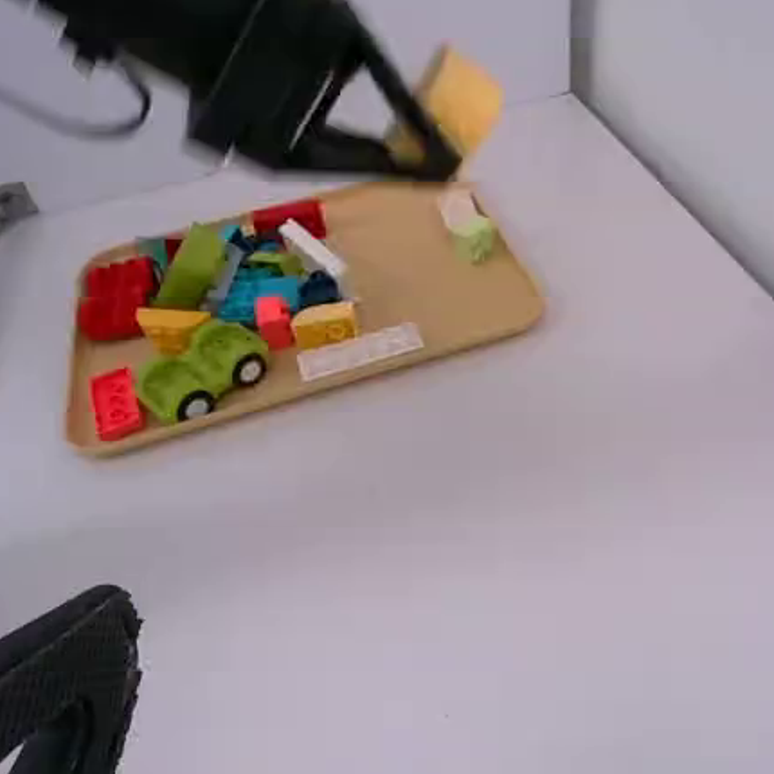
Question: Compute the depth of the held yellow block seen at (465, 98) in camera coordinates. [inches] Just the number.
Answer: 11.5

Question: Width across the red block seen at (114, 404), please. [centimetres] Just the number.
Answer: 3.5

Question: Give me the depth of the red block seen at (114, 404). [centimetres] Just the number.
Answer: 52.7

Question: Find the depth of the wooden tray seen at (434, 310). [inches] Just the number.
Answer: 23.2

